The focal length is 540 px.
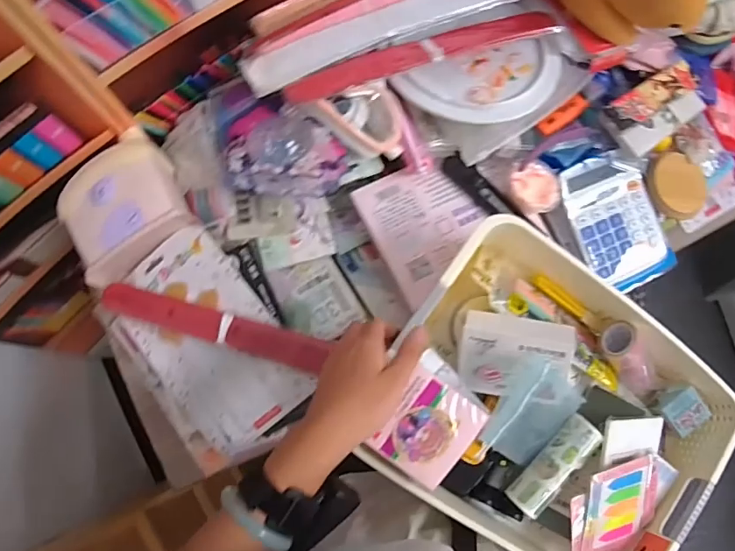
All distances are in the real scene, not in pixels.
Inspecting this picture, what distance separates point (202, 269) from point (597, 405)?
0.438 meters

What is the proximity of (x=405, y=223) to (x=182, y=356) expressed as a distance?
0.279 metres

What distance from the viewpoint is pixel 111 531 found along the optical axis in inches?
24.56

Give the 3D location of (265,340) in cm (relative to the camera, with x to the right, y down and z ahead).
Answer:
(-10.4, 6.6, 54.4)

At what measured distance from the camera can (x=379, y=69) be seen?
52.2 cm

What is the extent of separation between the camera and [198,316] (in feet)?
1.795

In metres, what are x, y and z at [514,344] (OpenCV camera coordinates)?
(0.131, 0.058, 0.467)

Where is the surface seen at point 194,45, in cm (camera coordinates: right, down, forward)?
(-17.4, -24.6, 50.8)

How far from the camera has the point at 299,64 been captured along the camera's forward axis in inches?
19.67

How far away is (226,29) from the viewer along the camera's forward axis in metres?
0.516

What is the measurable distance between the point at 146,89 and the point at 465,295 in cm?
40.3

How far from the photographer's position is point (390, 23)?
50.7 centimetres

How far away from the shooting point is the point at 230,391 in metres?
0.544

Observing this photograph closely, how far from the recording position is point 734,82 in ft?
2.023

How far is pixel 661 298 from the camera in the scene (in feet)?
4.152
